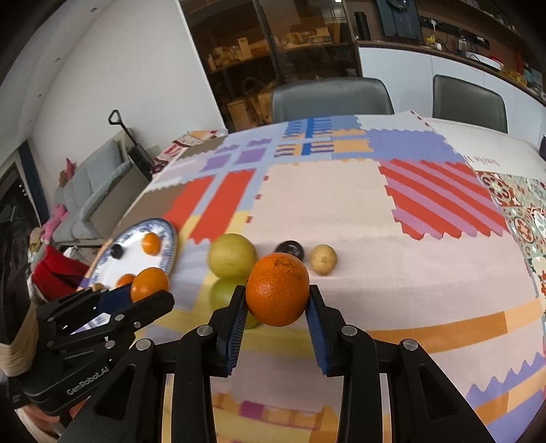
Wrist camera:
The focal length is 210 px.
Need to know the nearer one: the surface at x=364, y=285 or the surface at x=97, y=215. Answer: surface at x=364, y=285
What is the distance between the surface at x=363, y=72 and the surface at x=221, y=374, measured point to point? Report lengths in cm. Leave out the unit. Answer: 112.2
Give me the range from the camera to the surface at x=221, y=374. Report lengths in cm. Leave out the unit. Answer: 6.4
Can you tell how far the surface at x=241, y=83 is from the camera? Report lengths in cm. Leave out the unit. Answer: 103.2
What's the depth of the surface at x=445, y=222 in this frame? Report lengths in cm. Leave out the unit. Answer: 19.4
Which sits in front relative to the camera, the surface at x=363, y=72 or the surface at x=313, y=195? Answer: surface at x=313, y=195
